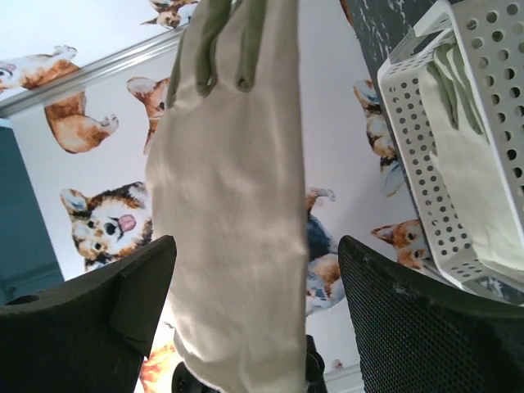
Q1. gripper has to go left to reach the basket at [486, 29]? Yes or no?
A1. No.

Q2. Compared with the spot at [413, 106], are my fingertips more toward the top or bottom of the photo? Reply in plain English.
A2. The fingertips are closer to the bottom edge than the spot at [413, 106].

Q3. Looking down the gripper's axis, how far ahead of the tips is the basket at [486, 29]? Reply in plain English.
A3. In the gripper's forward direction, the gap from the tips to the basket at [486, 29] measures 17 cm.

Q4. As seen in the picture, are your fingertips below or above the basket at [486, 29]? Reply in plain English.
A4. In the picture, the fingertips are below the basket at [486, 29].

